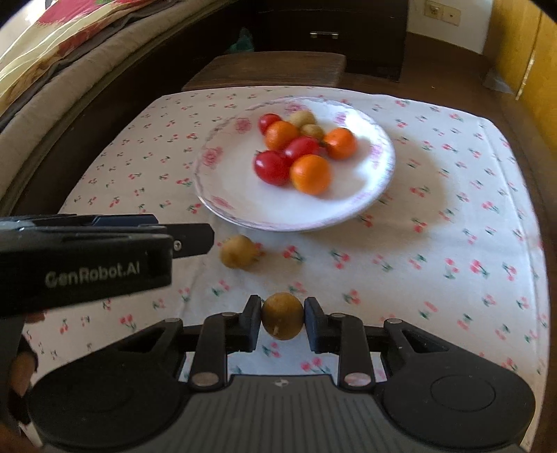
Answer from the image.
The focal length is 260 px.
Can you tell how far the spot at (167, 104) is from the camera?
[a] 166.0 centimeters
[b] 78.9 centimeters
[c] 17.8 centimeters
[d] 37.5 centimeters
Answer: [d]
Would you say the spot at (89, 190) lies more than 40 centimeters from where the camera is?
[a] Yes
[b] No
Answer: [b]
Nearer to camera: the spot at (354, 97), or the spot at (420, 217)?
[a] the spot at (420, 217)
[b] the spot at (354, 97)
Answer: [a]
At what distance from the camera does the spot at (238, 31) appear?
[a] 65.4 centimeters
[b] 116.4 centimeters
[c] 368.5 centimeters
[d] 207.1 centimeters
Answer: [a]
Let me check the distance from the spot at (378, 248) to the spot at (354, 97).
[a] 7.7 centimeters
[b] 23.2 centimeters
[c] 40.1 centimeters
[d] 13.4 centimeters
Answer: [b]
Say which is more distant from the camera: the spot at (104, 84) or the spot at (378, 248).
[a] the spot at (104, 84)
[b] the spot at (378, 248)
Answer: [a]
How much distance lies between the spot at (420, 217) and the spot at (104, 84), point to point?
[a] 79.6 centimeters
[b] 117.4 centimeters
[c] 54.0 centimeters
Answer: [c]
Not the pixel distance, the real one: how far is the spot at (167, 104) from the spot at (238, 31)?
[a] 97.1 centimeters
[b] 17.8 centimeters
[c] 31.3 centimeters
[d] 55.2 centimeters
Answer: [d]
